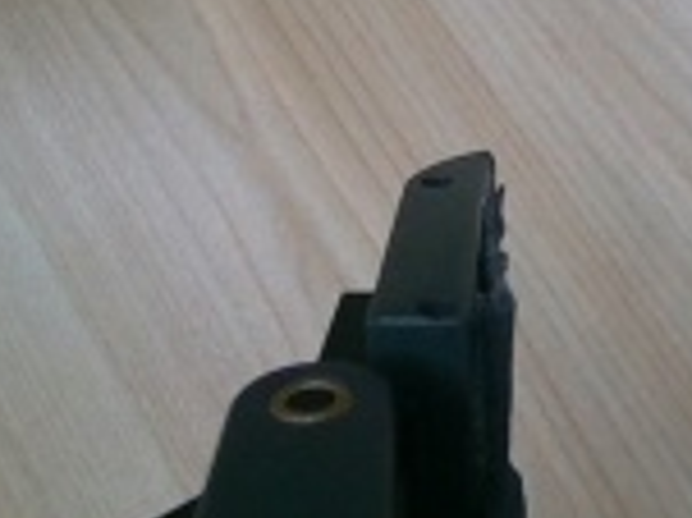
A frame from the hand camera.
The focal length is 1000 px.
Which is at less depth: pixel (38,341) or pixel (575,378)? Going with pixel (575,378).
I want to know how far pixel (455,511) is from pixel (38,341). That's roughly 11.2 cm.
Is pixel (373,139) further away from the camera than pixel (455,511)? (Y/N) Y.
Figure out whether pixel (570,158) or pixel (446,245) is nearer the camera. Pixel (446,245) is closer.
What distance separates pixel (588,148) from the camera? I'd estimate 15.2 cm.
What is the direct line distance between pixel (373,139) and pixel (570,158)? The distance is about 3.2 cm.
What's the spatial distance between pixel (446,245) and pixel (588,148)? Straight line: 7.8 cm.
